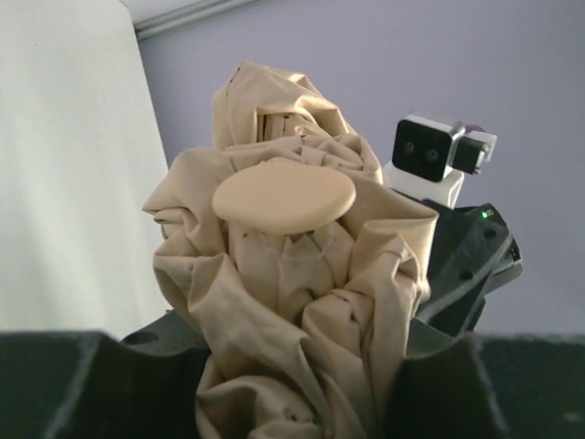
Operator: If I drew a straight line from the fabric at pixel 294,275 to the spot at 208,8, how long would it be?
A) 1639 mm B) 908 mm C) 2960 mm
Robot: B
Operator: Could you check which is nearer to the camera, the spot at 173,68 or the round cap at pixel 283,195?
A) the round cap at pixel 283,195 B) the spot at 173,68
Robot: A
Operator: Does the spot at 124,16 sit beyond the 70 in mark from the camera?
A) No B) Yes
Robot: A
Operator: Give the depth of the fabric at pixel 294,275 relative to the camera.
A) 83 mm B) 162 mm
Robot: A
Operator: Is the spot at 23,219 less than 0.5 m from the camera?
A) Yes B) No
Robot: A
